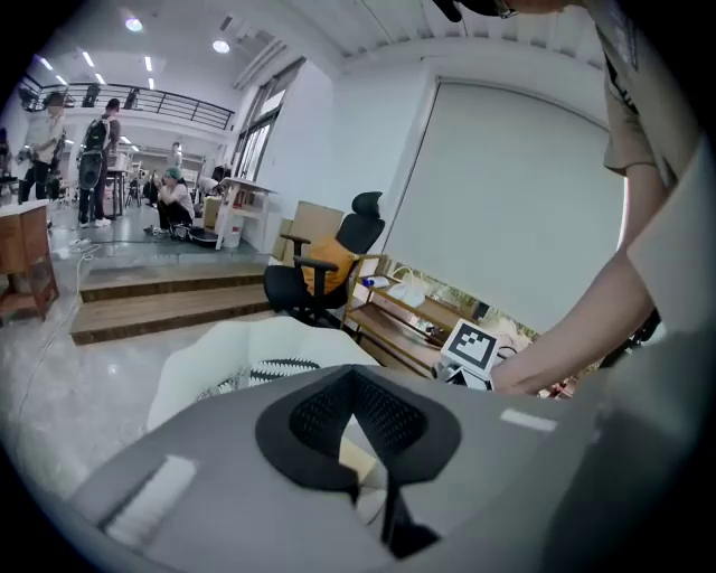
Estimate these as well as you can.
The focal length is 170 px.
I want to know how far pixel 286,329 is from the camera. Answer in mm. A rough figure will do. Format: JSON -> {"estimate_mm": 694}
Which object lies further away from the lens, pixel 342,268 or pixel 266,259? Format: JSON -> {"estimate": "pixel 266,259"}
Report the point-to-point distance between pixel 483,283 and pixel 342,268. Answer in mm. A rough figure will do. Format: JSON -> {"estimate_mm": 974}
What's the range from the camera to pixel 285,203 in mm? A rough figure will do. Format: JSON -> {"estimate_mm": 1818}
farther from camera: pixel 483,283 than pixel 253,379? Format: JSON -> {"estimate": true}
